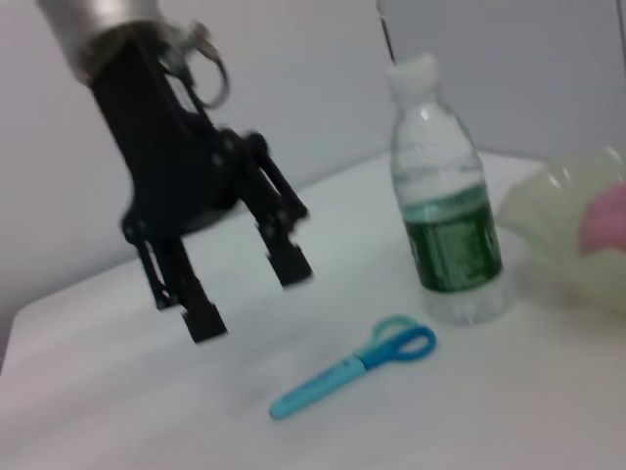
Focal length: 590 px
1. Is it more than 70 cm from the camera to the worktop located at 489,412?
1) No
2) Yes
1) No
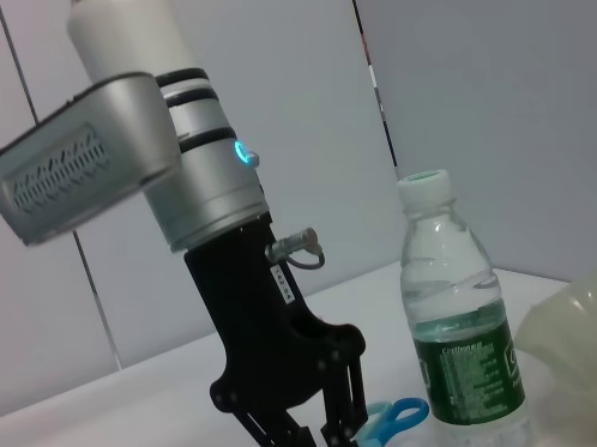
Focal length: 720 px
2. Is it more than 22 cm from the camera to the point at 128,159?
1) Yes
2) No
1) Yes
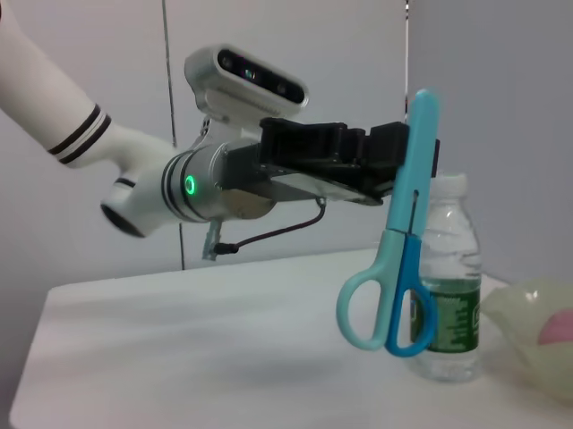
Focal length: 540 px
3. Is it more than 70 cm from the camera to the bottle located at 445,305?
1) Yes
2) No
2) No
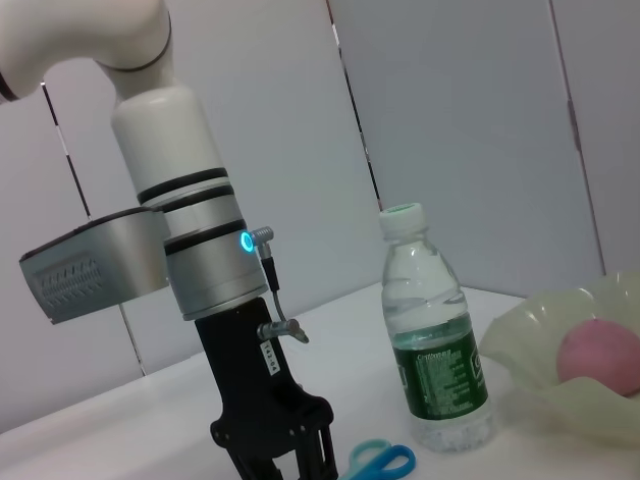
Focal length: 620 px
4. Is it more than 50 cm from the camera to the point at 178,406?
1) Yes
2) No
1) Yes
